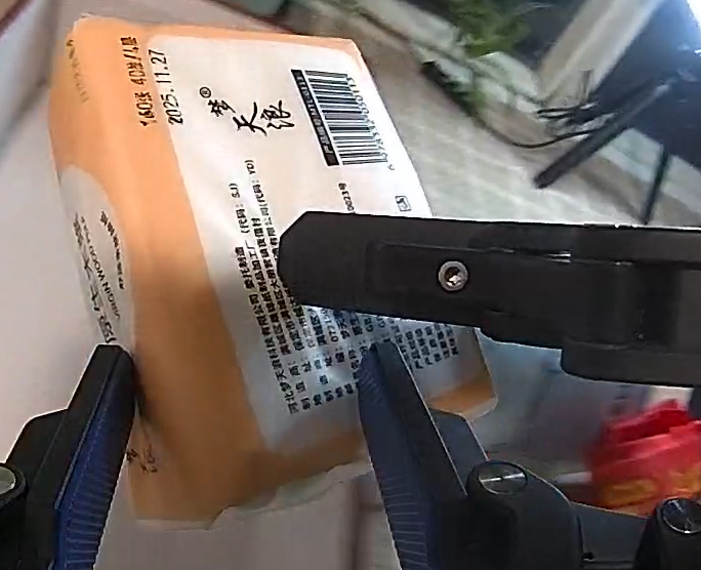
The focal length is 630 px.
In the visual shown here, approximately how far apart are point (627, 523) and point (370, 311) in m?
0.058

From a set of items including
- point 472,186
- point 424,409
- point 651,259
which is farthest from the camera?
point 472,186

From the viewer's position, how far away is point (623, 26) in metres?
0.569

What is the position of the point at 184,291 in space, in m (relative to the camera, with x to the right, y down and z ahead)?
(-0.030, 0.001, 0.111)

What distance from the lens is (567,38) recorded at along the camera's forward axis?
0.626 meters

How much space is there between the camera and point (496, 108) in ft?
2.027

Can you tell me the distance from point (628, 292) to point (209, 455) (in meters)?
0.075

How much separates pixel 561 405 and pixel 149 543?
218 mm

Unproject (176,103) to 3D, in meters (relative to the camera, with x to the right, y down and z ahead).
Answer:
(-0.035, -0.037, 0.121)

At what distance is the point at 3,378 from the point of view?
0.802 feet

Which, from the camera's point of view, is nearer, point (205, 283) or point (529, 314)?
point (529, 314)

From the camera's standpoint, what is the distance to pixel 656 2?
1.778ft

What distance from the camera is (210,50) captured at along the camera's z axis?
0.131m

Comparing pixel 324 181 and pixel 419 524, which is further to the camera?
pixel 324 181

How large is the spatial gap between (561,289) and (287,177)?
0.074 meters

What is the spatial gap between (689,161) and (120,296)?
0.847 meters

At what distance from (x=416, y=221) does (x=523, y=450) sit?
258mm

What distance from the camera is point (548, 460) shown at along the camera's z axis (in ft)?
1.133

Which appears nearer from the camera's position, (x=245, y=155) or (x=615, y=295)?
(x=615, y=295)

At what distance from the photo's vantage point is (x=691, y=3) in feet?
1.444

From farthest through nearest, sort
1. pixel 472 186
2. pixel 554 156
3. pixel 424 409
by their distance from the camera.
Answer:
pixel 554 156 > pixel 472 186 > pixel 424 409

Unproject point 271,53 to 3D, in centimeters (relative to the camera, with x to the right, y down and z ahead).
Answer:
(-1.8, -5.5, 14.2)

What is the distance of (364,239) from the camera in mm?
111
